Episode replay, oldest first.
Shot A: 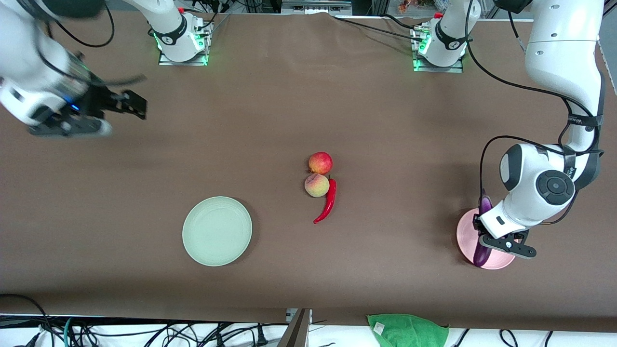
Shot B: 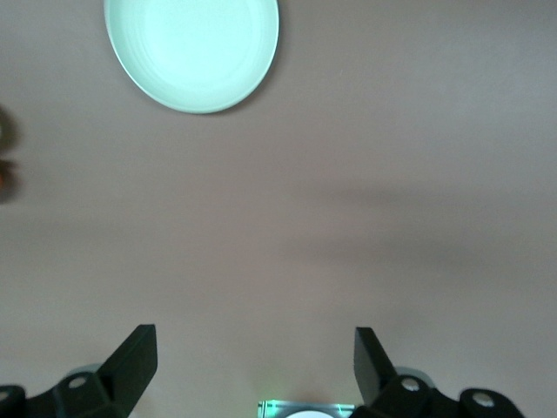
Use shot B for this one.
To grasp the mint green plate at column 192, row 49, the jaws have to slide left.
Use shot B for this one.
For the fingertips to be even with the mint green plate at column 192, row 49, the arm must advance 0.340 m.
